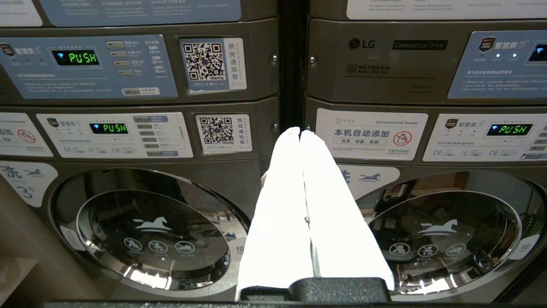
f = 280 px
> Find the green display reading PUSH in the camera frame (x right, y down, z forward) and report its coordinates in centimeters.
(-33.6, -16.8, 46.5)
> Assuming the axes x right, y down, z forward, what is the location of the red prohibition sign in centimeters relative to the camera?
(25.0, -4.3, 52.9)
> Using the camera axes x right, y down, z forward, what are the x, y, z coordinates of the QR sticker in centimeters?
(-11.0, -16.5, 46.3)
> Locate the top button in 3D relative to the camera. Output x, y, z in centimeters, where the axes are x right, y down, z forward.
(-24.5, -18.2, 44.7)
